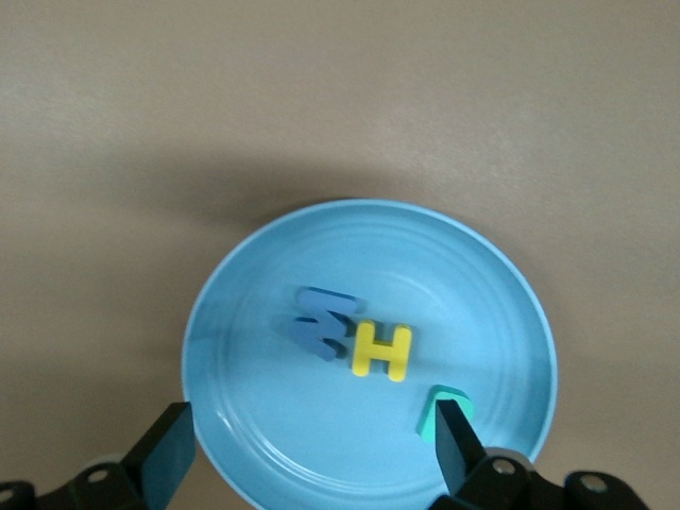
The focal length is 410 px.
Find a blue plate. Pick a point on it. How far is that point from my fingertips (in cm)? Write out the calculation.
Where the fingertips would meet: at (315, 406), depth ≈ 16.4 cm
Blue plate: at (303, 435), depth ≈ 24.3 cm
Ahead = object depth − fingertip depth = 24.3 − 16.4 = 7.9 cm
Right of the fingertips ≈ -1.2 cm
Down from the fingertips ≈ 4.6 cm
Total distance = √(ahead² + right² + down²) = √(7.9² + (-1.2)² + 4.6²) = 9.2 cm
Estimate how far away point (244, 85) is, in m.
0.218
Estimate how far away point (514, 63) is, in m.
0.208
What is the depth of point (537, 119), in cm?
21.2
